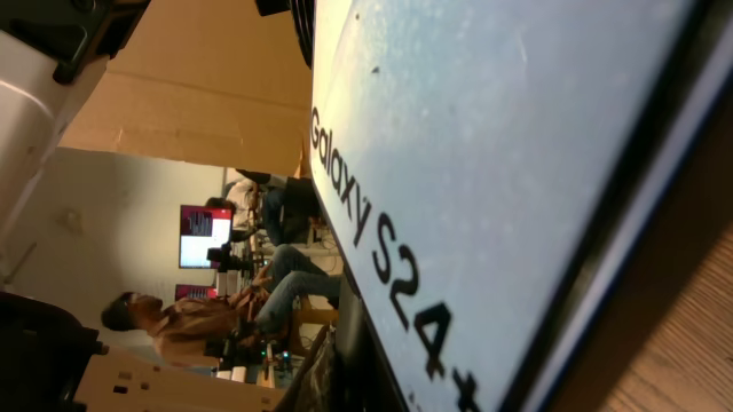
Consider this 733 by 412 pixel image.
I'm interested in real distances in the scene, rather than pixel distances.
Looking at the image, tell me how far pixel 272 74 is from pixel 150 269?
11.160 feet

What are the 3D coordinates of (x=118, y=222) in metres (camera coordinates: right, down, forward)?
(-2.283, 0.174, 3.437)

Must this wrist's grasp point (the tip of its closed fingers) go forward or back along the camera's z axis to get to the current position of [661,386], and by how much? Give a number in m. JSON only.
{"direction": "forward", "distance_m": 0.133}

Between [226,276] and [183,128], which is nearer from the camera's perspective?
[183,128]

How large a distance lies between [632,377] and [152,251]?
153.38 inches

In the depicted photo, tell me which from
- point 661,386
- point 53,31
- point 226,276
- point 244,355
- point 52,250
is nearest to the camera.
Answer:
point 53,31

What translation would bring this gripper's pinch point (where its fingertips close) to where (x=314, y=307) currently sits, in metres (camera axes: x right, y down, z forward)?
(-0.255, 0.507, 1.850)

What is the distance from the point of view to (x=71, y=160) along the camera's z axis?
3.358 meters

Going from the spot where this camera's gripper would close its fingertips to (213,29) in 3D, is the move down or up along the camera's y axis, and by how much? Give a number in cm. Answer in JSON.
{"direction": "up", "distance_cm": 35.0}

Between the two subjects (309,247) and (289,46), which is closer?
(289,46)

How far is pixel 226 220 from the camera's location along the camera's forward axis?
270.5cm

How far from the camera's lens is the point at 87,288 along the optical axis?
336.3 cm

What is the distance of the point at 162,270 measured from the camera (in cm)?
347.5

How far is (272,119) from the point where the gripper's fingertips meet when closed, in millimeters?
705

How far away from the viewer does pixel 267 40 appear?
69.3 cm

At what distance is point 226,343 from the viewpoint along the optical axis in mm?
1668

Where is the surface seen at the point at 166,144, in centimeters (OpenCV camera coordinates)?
(-37.4, -11.3, 70.4)

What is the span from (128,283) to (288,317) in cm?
247.6

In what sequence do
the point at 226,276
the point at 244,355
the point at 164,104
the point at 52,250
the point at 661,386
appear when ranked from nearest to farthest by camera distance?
the point at 661,386, the point at 164,104, the point at 244,355, the point at 226,276, the point at 52,250

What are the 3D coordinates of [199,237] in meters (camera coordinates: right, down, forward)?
(-1.171, 0.240, 2.654)

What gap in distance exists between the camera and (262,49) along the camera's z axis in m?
0.696

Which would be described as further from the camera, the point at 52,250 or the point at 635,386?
the point at 52,250

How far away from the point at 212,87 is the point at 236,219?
109.92 inches

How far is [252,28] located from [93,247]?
3.621m

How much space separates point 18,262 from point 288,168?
3.821 metres

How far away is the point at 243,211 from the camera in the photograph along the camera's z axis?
137.01 inches

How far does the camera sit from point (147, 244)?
346.7 centimetres
